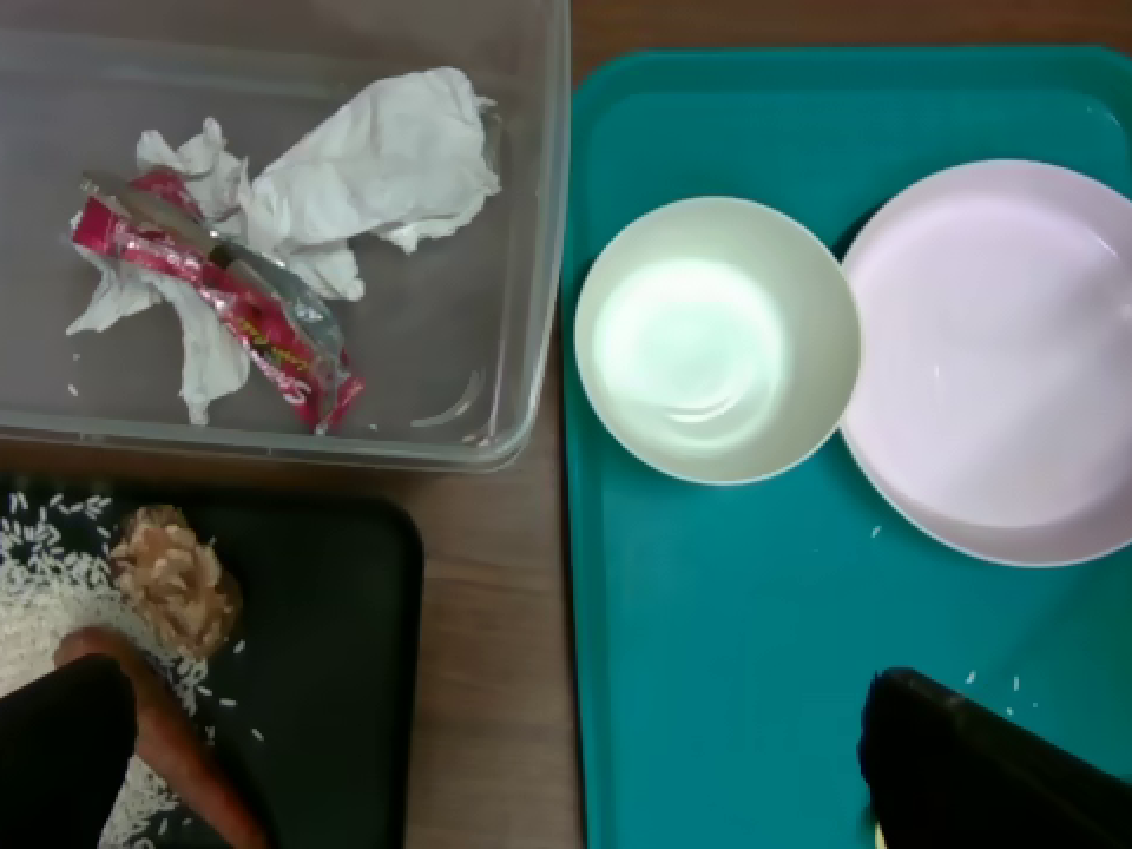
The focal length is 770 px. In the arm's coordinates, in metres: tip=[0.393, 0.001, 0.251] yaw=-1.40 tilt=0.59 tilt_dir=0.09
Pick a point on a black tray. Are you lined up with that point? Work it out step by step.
Black tray: at (333, 588)
Spot straight below the gripper: (469, 572)
Error right in the picture ≈ -0.061 m
Error up in the picture ≈ -0.008 m
Picture right, in the arm's axes = (cos(yaw), sin(yaw)) = (cos(-1.40), sin(-1.40)) = (0.170, -0.985)
Picture up, in the arm's axes = (-sin(yaw), cos(yaw)) = (0.985, 0.170)
Move = error right × picture right + error up × picture up = -0.061 × (0.170, -0.985) + (-0.008) × (0.985, 0.170) = (-0.018, 0.059) m
New position = tip + move = (0.393, 0.001) + (-0.018, 0.059) = (0.375, 0.060) m
Distance to move = √((-0.018)² + 0.059²) = 0.062 m
Lined up (within 0.02 m)? 0.062 ≥ 0.02, so no
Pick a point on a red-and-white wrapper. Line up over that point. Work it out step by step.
Red-and-white wrapper: at (237, 307)
Spot straight below the gripper: (469, 572)
Error right in the picture ≈ -0.101 m
Error up in the picture ≈ 0.113 m
Picture right, in the arm's axes = (cos(yaw), sin(yaw)) = (cos(-1.40), sin(-1.40)) = (0.170, -0.985)
Picture up, in the arm's axes = (-sin(yaw), cos(yaw)) = (0.985, 0.170)
Move = error right × picture right + error up × picture up = -0.101 × (0.170, -0.985) + 0.113 × (0.985, 0.170) = (0.094, 0.119) m
New position = tip + move = (0.393, 0.001) + (0.094, 0.119) = (0.487, 0.120) m
Distance to move = √(0.094² + 0.119²) = 0.152 m
Lined up before the move (within 0.02 m)? 0.152 ≥ 0.02, so no
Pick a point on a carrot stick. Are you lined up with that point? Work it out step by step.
Carrot stick: at (192, 744)
Spot straight below the gripper: (469, 572)
Error right in the picture ≈ -0.116 m
Error up in the picture ≈ -0.071 m
Picture right, in the arm's axes = (cos(yaw), sin(yaw)) = (cos(-1.40), sin(-1.40)) = (0.170, -0.985)
Picture up, in the arm's axes = (-sin(yaw), cos(yaw)) = (0.985, 0.170)
Move = error right × picture right + error up × picture up = -0.116 × (0.170, -0.985) + (-0.071) × (0.985, 0.170) = (-0.090, 0.102) m
New position = tip + move = (0.393, 0.001) + (-0.090, 0.102) = (0.303, 0.103) m
Distance to move = √((-0.090)² + 0.102²) = 0.136 m
Lined up (within 0.02 m)? 0.136 ≥ 0.02, so no
